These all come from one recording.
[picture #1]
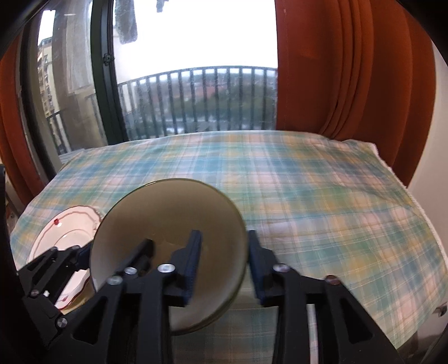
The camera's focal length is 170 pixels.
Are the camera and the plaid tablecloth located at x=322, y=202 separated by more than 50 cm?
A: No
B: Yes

A

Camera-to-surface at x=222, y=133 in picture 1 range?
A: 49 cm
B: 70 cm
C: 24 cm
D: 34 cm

A

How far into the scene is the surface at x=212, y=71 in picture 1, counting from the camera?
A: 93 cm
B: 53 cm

B

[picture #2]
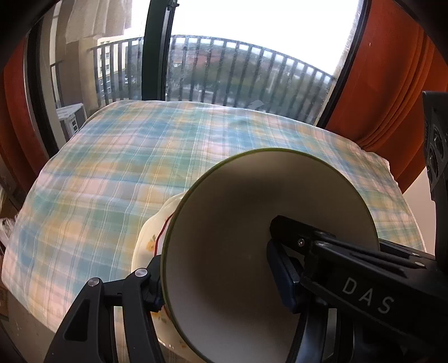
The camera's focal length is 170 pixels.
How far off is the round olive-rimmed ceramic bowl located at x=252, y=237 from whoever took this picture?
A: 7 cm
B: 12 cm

B

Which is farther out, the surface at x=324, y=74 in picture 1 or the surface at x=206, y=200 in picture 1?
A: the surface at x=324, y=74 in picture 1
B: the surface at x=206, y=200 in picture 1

A

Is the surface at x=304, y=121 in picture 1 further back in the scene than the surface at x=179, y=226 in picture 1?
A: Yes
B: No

A

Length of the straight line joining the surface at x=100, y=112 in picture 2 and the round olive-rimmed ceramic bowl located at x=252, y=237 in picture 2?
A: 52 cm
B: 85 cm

A

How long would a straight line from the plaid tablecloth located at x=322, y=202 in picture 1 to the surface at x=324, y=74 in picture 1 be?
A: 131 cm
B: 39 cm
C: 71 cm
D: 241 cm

B

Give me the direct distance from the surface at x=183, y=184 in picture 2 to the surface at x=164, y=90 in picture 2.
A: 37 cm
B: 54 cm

B

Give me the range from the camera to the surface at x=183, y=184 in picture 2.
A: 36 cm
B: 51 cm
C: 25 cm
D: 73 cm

C

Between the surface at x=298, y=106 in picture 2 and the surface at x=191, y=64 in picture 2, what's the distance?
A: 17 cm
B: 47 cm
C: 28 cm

B

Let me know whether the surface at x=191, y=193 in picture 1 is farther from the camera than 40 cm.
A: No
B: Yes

A

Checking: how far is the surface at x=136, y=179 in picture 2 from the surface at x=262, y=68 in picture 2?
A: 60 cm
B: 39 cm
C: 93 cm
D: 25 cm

A

